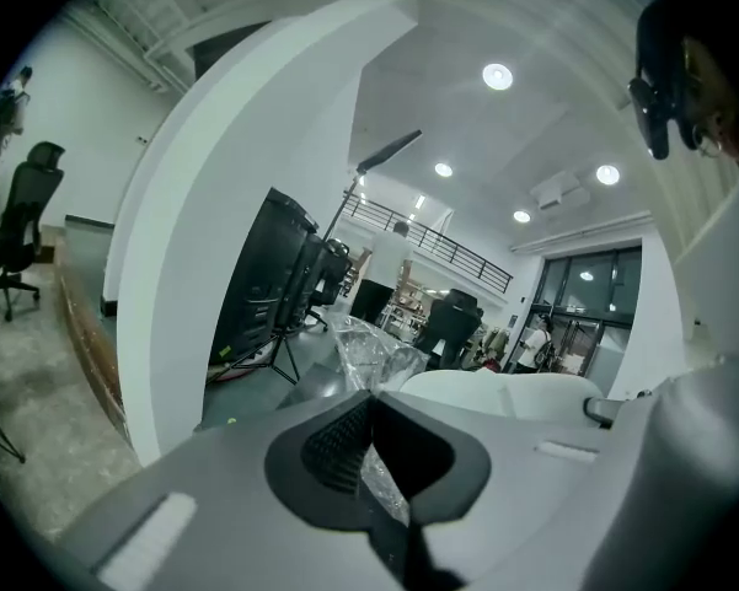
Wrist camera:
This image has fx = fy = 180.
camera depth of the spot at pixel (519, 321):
4710 mm
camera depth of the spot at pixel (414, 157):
4934 mm
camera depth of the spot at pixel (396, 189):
6451 mm
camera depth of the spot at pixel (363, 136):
4958 mm
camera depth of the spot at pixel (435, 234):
6068 mm
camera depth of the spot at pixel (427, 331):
1885 mm
